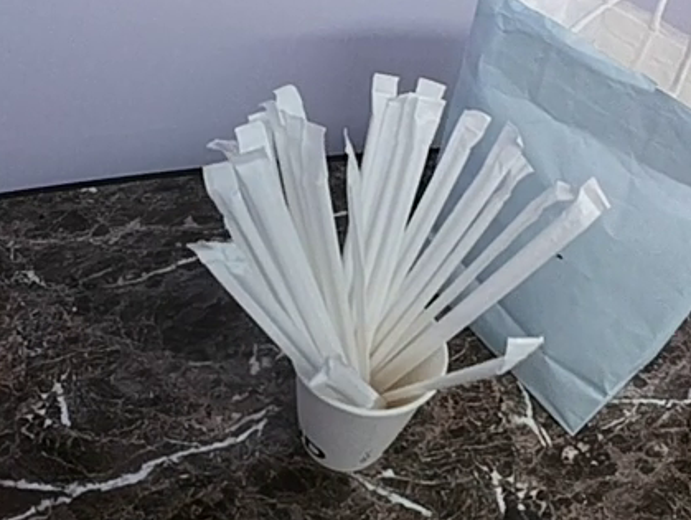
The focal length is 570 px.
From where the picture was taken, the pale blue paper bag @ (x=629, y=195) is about 0.297 metres away.
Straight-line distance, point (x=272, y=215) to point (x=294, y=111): 0.055 metres.
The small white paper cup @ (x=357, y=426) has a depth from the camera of 0.298 metres.
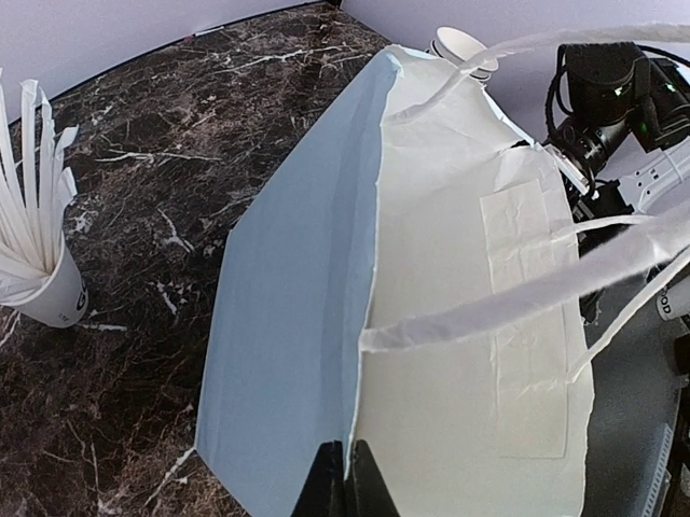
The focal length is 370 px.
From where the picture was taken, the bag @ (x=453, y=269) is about 0.228 metres away.
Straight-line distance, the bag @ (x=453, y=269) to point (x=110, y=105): 0.512 metres.
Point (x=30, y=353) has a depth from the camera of 0.280 metres.
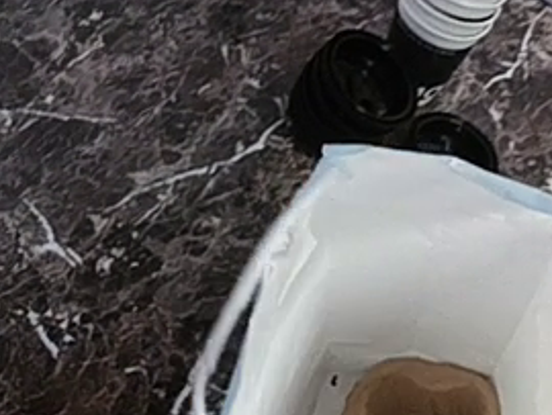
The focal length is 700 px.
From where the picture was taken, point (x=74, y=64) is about 0.597 metres away.
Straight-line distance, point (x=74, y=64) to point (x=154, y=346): 0.267 metres.
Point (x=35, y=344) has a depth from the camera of 0.466 metres.
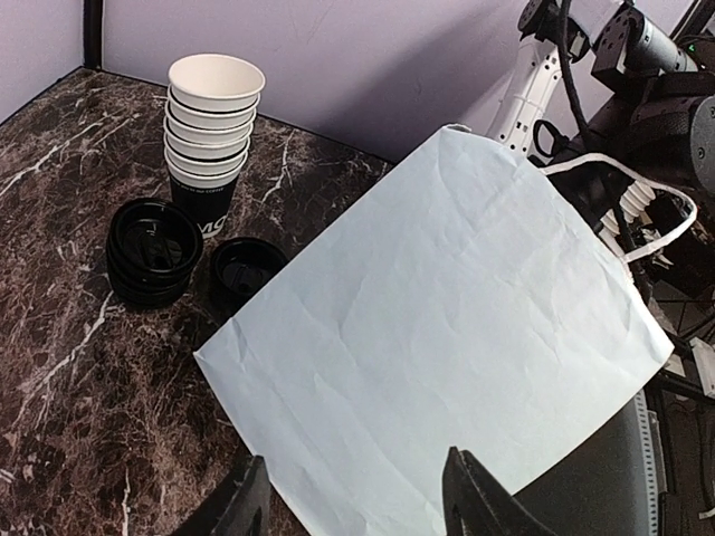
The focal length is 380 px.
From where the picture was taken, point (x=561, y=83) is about 0.542 metres away.
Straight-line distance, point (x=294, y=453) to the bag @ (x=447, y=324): 0.130 metres.
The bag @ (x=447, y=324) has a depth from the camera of 0.206 metres.
